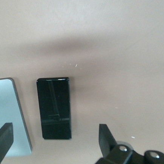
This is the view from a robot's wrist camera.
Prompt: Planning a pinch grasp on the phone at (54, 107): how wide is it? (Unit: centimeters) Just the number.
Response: 7

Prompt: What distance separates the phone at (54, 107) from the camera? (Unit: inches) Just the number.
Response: 13

